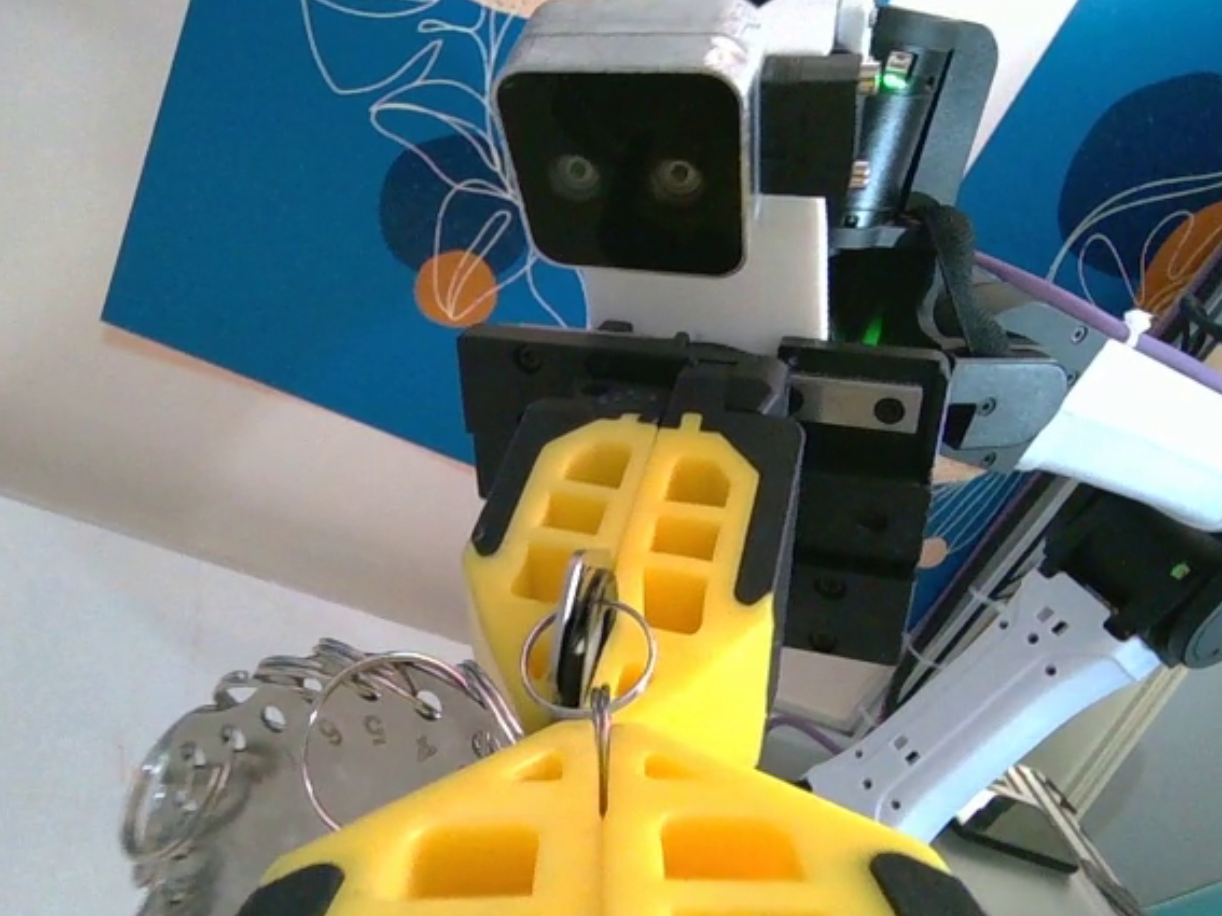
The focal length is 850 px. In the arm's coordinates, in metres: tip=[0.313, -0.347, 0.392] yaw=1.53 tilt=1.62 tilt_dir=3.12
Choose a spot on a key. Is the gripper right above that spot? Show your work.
Key: at (587, 641)
Spot straight below the gripper: below the picture
Error right in the picture ≈ -0.001 m
Error up in the picture ≈ 0.028 m
Picture right, in the arm's axes = (cos(yaw), sin(yaw)) = (cos(1.53), sin(1.53)) = (0.041, 0.999)
Picture up, in the arm's axes = (-sin(yaw), cos(yaw)) = (-0.999, 0.041)
Move = error right × picture right + error up × picture up = -0.001 × (0.041, 0.999) + 0.028 × (-0.999, 0.041) = (-0.028, 0.000) m
Target = tip + move = (0.313, -0.347) + (-0.028, 0.000) = (0.285, -0.347) m
Distance to move = √((-0.028)² + 0.000²) = 0.028 m
Lined up (within 0.02 m)? 0.028 ≥ 0.02, so no
